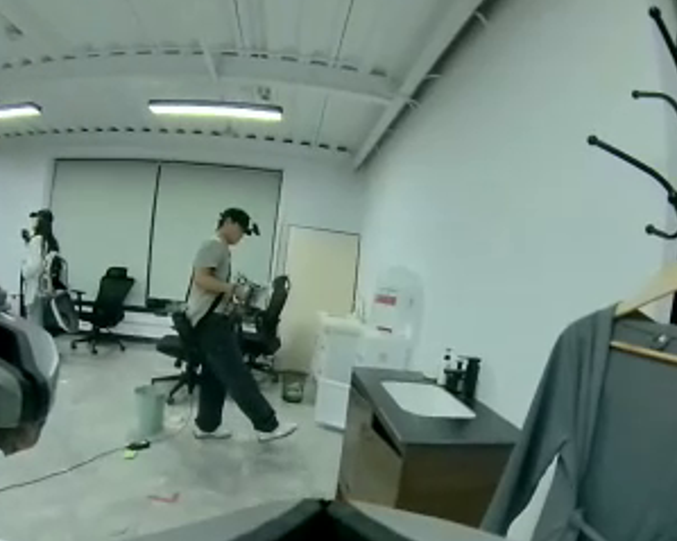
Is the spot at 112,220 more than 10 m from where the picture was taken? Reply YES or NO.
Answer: NO
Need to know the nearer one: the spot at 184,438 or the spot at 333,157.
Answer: the spot at 184,438
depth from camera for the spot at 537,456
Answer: about 0.57 m
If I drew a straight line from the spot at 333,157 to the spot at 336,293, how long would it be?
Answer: about 1.89 m
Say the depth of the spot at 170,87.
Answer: about 3.11 m
